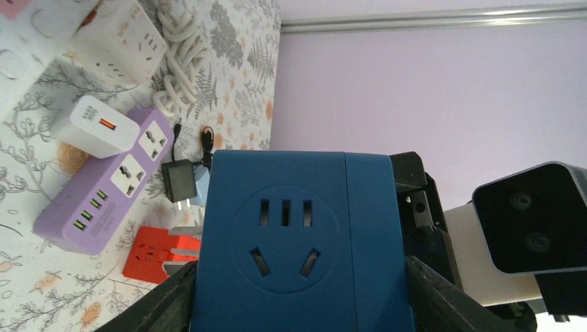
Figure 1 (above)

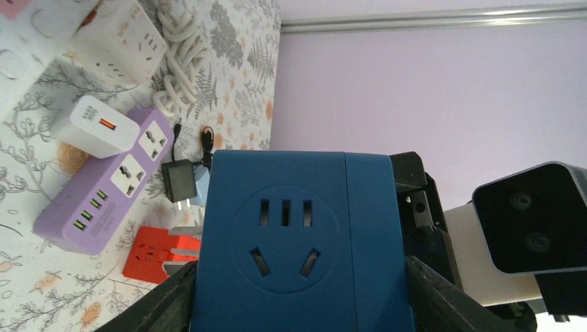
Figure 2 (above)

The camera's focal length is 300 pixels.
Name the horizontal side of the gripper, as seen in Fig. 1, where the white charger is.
left
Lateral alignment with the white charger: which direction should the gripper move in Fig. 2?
left
